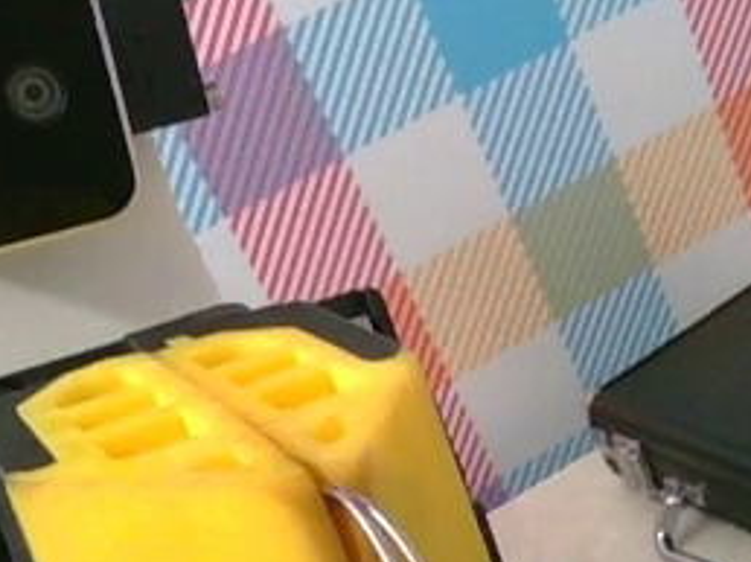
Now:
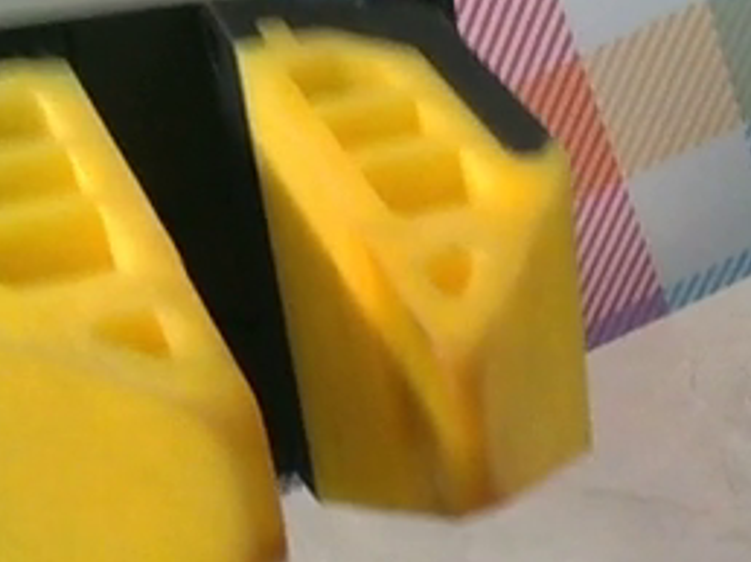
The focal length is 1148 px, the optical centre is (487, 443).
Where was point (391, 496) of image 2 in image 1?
moved
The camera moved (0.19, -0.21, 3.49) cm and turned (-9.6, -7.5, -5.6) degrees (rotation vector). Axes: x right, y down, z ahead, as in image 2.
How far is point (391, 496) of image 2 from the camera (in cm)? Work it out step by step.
In image 1: it moved, so can't triangulate
Estimated depth ≈ 11.8 cm
